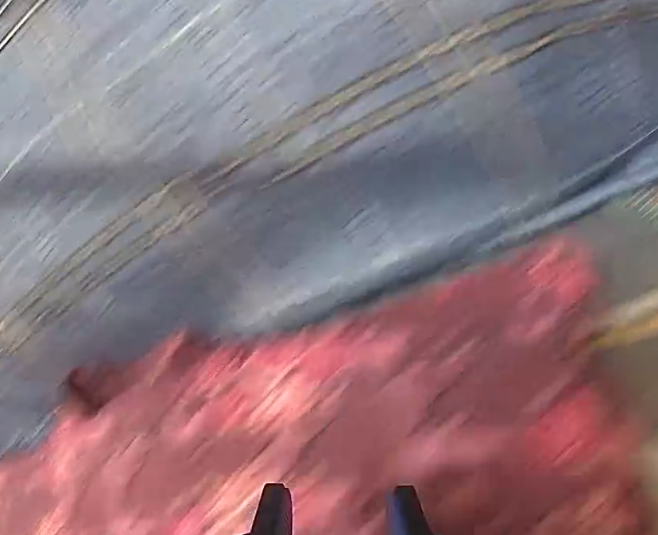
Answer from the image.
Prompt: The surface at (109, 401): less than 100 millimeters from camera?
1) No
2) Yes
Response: 1) No

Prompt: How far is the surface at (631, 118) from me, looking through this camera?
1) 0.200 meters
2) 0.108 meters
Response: 1) 0.200 meters

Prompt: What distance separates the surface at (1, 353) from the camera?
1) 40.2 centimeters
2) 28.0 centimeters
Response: 2) 28.0 centimeters

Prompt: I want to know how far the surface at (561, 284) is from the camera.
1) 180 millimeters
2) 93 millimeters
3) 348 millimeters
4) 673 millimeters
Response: 1) 180 millimeters

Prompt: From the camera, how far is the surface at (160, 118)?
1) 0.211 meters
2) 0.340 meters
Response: 1) 0.211 meters

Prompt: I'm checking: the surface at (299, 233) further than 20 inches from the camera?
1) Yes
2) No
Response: 2) No

